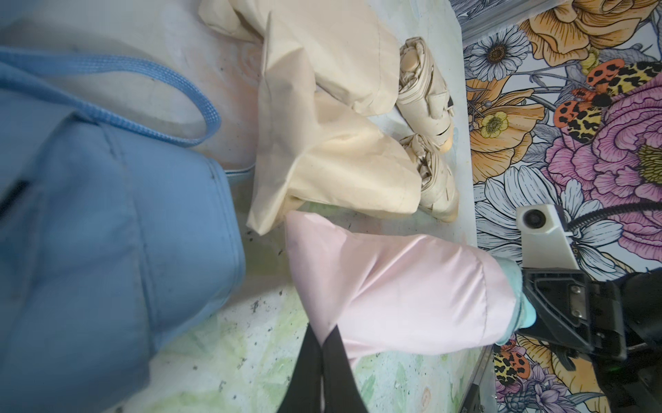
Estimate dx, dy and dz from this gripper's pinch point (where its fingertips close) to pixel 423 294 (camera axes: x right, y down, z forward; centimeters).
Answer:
(5.0, -0.6, 2.1)

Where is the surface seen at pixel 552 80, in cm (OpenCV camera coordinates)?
(51.7, -25.3, 52.2)

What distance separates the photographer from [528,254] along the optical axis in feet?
0.946

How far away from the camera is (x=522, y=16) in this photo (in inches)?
21.73

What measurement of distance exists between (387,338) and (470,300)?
0.065m

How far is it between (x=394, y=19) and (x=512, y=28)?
509 mm

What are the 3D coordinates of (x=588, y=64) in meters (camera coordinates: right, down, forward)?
(0.556, -0.265, 0.485)

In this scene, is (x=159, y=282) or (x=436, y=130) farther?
(x=436, y=130)

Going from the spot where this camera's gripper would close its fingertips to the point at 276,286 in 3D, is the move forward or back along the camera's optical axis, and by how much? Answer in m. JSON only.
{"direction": "forward", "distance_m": 0.041}

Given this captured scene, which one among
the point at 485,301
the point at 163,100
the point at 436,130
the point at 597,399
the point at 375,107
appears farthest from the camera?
the point at 597,399

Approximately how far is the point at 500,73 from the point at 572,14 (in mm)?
146

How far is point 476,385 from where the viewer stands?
0.429 meters

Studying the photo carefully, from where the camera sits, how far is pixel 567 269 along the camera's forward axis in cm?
23.6

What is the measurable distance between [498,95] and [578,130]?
17.7 centimetres

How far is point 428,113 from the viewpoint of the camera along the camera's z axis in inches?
10.07

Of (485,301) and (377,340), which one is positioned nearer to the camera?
(377,340)

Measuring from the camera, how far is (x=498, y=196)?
0.588 metres

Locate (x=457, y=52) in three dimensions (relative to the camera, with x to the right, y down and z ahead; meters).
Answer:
(0.299, -0.309, 0.519)

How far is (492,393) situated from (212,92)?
801 mm

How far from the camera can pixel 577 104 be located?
0.497 m

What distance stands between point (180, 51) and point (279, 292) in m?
0.127

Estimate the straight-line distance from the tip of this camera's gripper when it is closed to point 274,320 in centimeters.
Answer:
5.0

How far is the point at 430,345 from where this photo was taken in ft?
0.399

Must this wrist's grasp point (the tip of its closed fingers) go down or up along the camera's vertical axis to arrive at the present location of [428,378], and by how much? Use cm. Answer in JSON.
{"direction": "down", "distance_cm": 15.8}

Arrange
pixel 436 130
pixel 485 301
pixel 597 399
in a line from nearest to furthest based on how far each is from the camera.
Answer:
pixel 485 301
pixel 436 130
pixel 597 399

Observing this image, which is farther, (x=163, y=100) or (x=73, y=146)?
(x=163, y=100)

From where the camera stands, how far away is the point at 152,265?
0.062 meters
